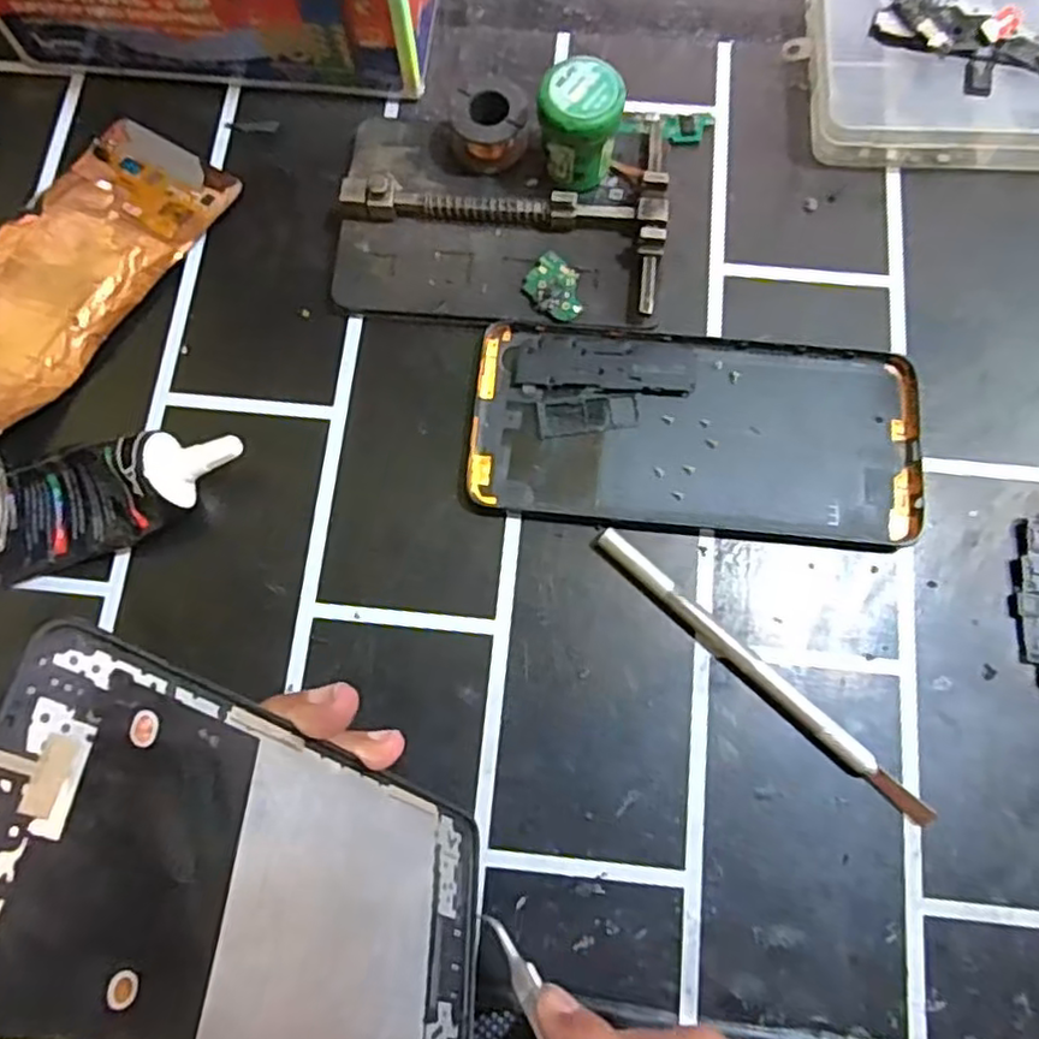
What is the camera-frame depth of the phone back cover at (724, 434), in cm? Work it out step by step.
Edges: (471, 414), (922, 454)
Real size parallel to the image plane ≈ 16.9 cm
Size in pixels = √((922 - 471)² + (454 - 414)²) = 453 px
Focal length ≈ 760 px
Distance from the camera = focal length · real size / size in pixels = 760 · 16.9 / 453 = 28.4 cm
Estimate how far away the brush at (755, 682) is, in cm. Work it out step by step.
Edges: (596, 534), (928, 823)
Real size parallel to the image plane ≈ 15.1 cm
Size in pixels = √((928 - 596)² + (823 - 534)²) = 440 px
Distance from the camera = focal length · real size / size in pixels = 760 · 15.1 / 440 = 26.1 cm
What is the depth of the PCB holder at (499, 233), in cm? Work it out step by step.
Edges: (338, 205), (668, 222)
Real size parallel to the image plane ≈ 13.0 cm
Size in pixels = √((668 - 338)² + (222 - 205)²) = 330 px
Distance from the camera = focal length · real size / size in pixels = 760 · 13.0 / 330 = 29.9 cm
